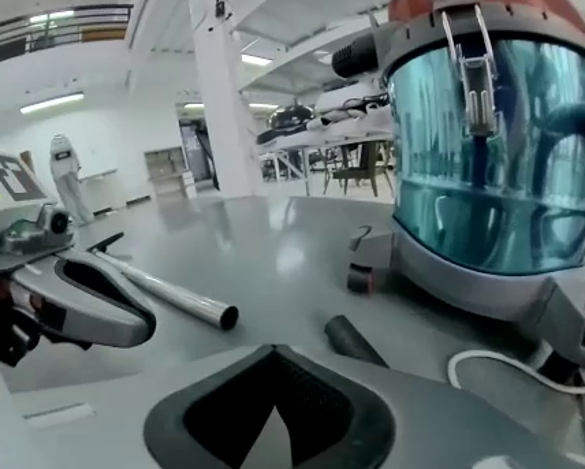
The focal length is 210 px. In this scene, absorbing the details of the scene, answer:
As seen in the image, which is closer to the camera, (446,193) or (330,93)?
(446,193)

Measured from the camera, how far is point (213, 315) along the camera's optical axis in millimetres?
266

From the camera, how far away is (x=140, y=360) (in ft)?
0.703

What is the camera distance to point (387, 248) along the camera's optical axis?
26.7 cm

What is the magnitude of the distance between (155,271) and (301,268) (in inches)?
15.02

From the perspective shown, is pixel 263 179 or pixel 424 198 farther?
pixel 263 179

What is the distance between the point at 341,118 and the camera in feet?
2.686

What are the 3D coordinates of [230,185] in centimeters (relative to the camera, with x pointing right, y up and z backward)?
(-42.8, 34.4, -137.6)

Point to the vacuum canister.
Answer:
[496,162]

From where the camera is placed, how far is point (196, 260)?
503 mm

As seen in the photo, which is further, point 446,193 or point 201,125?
point 201,125

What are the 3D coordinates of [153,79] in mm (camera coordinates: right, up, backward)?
(-2868, 3328, -3257)

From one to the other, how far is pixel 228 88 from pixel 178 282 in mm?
1258

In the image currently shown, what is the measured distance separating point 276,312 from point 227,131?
50.84 inches

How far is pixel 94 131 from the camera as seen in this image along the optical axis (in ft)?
8.598

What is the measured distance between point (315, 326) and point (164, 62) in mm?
4683

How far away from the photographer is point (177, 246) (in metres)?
0.626

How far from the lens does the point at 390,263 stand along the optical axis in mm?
271
